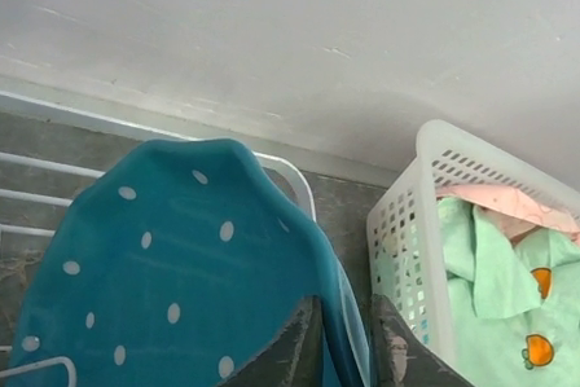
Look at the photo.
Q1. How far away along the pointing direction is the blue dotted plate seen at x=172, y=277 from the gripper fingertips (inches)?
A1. about 1.2in

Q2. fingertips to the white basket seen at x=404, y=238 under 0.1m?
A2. no

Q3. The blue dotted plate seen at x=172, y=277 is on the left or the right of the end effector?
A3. left

